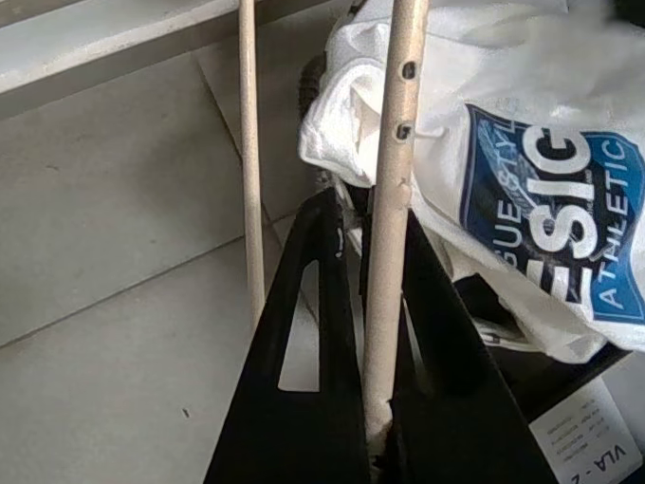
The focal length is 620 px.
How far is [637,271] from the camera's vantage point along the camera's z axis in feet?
1.43

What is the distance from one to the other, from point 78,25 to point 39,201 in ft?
0.73

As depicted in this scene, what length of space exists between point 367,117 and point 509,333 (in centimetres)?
20.9

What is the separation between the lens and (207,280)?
75.5 centimetres

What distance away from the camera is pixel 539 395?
59.0 cm

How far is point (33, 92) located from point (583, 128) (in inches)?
22.19

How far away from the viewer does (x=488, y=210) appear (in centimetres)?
40.4

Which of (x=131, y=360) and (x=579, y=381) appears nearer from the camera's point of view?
(x=579, y=381)

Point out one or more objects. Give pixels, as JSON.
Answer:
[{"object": "pale rod", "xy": [400, 103]}]

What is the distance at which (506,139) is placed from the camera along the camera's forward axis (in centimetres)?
43.3

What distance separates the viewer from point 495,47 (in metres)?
0.42

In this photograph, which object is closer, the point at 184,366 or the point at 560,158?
the point at 560,158

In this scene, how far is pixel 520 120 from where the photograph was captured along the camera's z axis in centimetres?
44.2

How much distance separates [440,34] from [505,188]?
0.360 feet

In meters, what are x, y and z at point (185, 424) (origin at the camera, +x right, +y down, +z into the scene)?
(-0.166, 0.219, 0.740)

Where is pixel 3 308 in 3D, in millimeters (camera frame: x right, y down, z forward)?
(-367, 77, 693)

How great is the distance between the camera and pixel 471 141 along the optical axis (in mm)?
412

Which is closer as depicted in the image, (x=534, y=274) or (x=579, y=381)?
(x=534, y=274)
